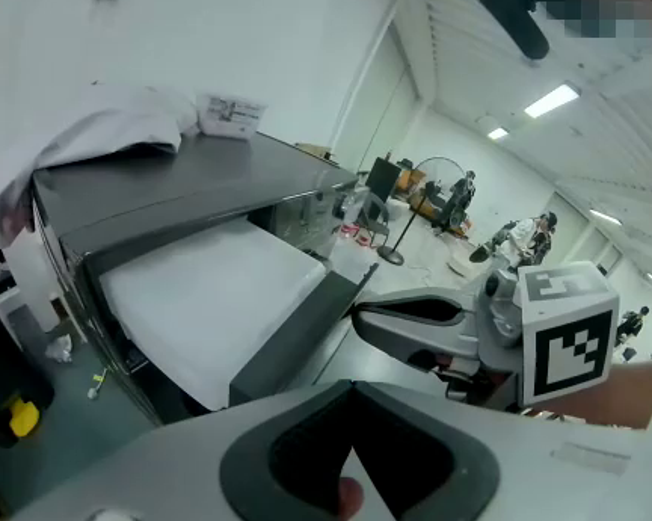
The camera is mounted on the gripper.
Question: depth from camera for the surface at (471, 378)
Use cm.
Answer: 13.7 cm

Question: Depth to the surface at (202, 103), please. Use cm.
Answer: 38.1 cm

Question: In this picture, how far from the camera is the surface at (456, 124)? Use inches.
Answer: 166.8 in

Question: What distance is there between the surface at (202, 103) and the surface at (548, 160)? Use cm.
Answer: 564.5 cm

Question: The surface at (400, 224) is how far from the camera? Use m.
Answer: 3.956 m

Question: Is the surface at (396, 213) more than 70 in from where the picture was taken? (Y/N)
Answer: Y

